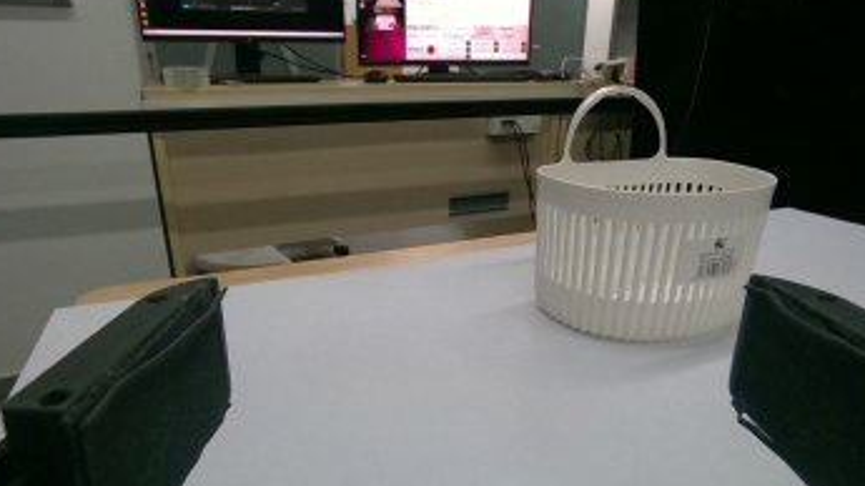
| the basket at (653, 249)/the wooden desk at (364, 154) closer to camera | basket |
